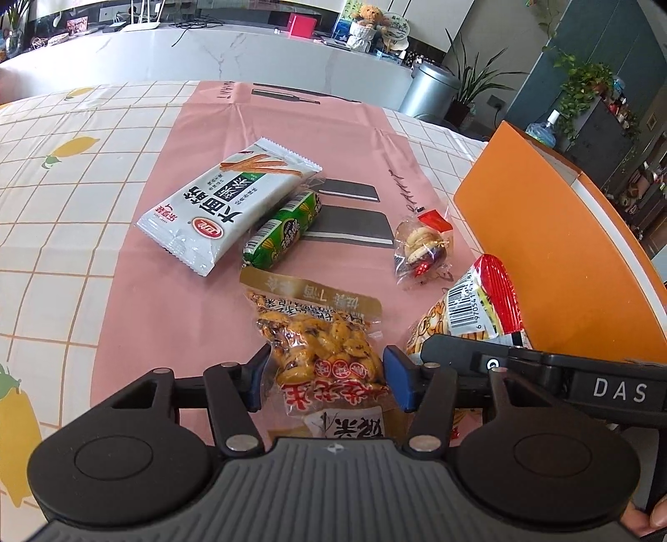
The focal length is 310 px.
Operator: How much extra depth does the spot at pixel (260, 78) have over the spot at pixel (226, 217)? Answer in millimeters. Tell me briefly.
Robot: Just about 1127 millimetres.
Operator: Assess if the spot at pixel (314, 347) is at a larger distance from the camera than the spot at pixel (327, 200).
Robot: no
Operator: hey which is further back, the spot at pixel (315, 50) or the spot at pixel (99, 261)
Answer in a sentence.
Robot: The farther one is the spot at pixel (315, 50).
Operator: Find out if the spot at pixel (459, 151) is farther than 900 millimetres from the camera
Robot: no
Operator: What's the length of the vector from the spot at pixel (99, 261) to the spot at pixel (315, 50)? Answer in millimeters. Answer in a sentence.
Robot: My estimate is 1569 millimetres.
